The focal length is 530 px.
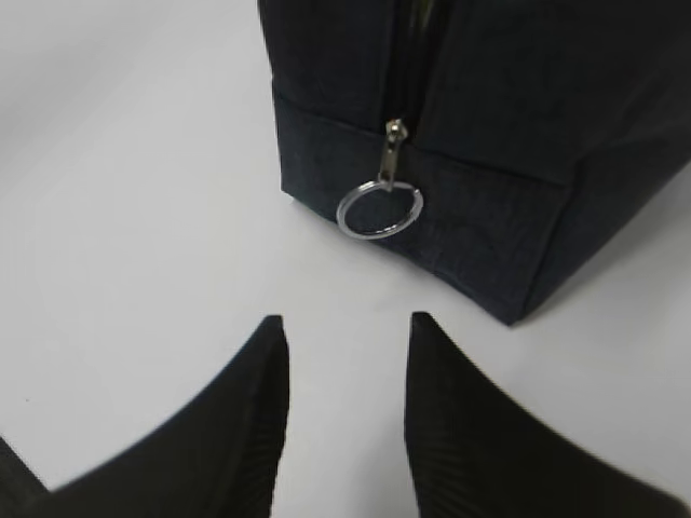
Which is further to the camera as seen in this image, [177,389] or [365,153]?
[177,389]

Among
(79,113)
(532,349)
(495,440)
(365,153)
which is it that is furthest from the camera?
(79,113)

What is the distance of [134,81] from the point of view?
1.014 ft

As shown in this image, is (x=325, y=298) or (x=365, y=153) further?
(x=325, y=298)

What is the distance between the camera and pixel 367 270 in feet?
0.78

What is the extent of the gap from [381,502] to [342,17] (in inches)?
6.37

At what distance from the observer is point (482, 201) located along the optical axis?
0.16 meters

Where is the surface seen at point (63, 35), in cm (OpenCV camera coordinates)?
(-17.8, -12.8, 33.4)

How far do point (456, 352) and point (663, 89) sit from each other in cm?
7.9

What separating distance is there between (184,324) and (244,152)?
95 millimetres

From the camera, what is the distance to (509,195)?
15.7 centimetres

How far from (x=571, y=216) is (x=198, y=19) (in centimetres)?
26.9

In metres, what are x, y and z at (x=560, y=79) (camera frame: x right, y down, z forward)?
(0.047, -0.036, 0.118)

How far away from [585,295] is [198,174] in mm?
192

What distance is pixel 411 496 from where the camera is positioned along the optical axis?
192mm

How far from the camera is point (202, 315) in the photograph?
9.17 inches

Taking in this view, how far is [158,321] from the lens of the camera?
23.3 centimetres

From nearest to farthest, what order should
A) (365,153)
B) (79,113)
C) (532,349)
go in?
(365,153) → (532,349) → (79,113)

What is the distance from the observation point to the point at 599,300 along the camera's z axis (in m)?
0.22

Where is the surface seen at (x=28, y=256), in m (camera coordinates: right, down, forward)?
(-0.152, 0.008, 0.254)

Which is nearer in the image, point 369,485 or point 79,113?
point 369,485

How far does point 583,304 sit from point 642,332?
2.4 centimetres

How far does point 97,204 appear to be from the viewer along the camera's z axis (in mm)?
267
